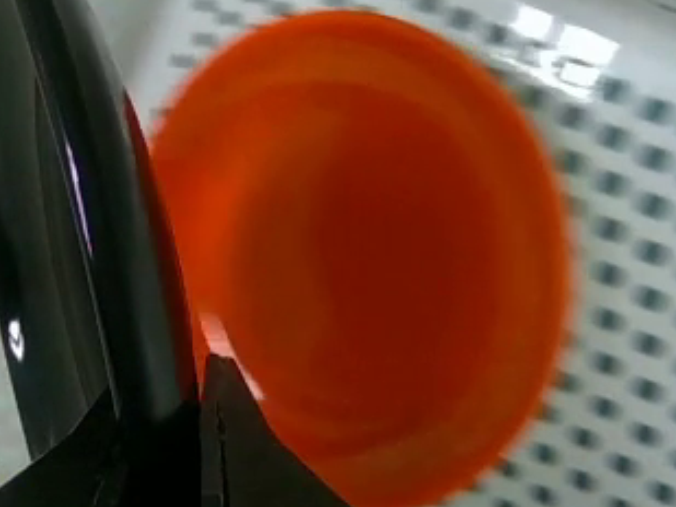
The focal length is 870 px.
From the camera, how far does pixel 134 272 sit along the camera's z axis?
0.112m

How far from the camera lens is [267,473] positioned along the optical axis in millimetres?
93

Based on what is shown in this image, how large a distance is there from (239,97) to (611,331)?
5.03 inches

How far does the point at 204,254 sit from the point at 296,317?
0.127ft

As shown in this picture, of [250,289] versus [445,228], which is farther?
[250,289]

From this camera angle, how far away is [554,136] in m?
0.247

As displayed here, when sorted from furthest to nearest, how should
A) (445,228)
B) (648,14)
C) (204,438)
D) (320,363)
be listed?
(320,363) → (445,228) → (648,14) → (204,438)

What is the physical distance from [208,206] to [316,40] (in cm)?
6.7

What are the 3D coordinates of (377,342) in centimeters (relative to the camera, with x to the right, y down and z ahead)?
(1.1, 2.6, 26.0)

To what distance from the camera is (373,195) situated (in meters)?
0.259

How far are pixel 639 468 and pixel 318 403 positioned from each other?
91 mm

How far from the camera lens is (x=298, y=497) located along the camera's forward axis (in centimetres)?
8.6

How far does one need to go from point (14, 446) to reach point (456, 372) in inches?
5.94

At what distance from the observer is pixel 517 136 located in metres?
0.227

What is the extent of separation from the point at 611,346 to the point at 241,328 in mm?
111

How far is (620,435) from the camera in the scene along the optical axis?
245 mm

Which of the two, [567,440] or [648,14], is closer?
[648,14]

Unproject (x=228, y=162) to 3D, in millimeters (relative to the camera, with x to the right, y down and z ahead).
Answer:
(-36, -29, 280)

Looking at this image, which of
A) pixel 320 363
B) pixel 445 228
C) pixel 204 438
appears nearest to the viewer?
pixel 204 438

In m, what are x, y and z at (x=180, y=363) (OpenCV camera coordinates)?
(-0.021, 0.015, 0.114)

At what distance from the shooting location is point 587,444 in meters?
0.249

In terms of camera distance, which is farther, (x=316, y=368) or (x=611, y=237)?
(x=316, y=368)

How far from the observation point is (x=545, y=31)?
0.246 metres
